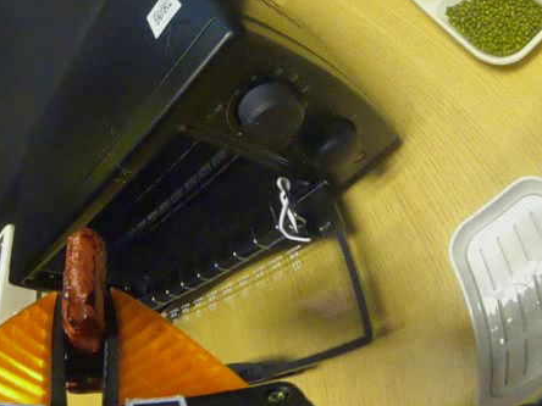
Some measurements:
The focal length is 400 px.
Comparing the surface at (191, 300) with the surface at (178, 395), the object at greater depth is the surface at (191, 300).
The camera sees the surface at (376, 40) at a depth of 334 millimetres.
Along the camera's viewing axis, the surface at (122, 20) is 273 millimetres out.
